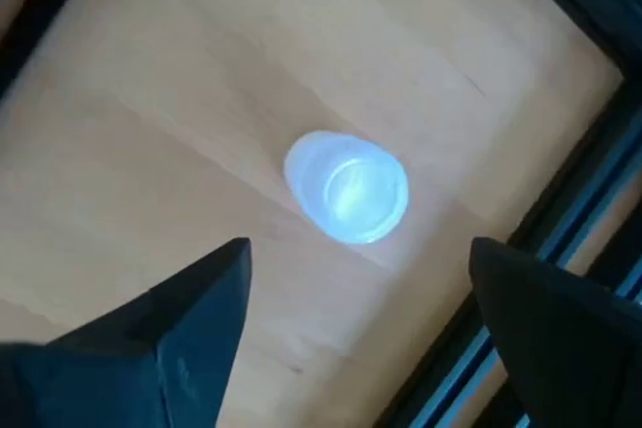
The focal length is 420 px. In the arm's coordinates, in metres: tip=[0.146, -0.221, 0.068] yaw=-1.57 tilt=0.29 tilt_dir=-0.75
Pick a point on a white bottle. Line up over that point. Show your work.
White bottle: pixel (344, 176)
Spot straight below the gripper: (339, 241)
Error right in the picture ~ 0.001 m
Error up in the picture ~ 0.020 m
Picture right, in the arm's axes = (cos(yaw), sin(yaw)) = (cos(-1.57), sin(-1.57)) = (0.001, -1.000)
Picture up, in the arm's axes = (-sin(yaw), cos(yaw)) = (1.000, 0.001)
Move = error right * picture right + error up * picture up = 0.001 * (0.001, -1.000) + 0.020 * (1.000, 0.001) = (0.020, -0.001) m
Goal = tip + move = (0.146, -0.221) + (0.020, -0.001) = (0.166, -0.222) m
Distance to move = sqrt(0.020**2 + (-0.001)**2) = 0.02002 m
Lined up before the move (within 0.02 m)? 0.02002 >= 0.02, so no
